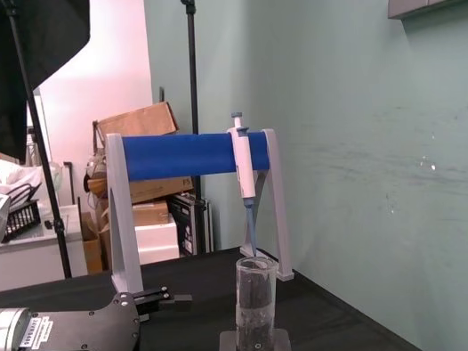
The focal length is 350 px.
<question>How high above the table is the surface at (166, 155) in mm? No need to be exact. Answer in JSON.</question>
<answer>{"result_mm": 239}</answer>
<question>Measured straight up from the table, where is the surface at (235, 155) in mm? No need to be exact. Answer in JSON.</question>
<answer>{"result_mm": 230}</answer>
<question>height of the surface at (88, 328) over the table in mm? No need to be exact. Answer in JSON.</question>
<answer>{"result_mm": 125}</answer>
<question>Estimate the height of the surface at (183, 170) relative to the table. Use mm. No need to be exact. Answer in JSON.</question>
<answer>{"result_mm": 212}</answer>
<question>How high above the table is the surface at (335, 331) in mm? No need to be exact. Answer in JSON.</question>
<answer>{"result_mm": 0}</answer>
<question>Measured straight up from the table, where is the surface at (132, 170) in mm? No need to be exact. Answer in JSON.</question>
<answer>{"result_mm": 220}</answer>
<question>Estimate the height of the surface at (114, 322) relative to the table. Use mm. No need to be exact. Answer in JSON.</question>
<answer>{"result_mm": 125}</answer>
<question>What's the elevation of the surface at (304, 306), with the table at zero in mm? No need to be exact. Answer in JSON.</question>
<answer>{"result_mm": 0}</answer>
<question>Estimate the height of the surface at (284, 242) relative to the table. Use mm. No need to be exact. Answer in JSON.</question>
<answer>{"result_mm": 65}</answer>
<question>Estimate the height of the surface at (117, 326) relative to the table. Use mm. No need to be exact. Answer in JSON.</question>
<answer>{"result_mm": 123}</answer>
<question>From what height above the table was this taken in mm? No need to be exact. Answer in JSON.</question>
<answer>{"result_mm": 313}</answer>
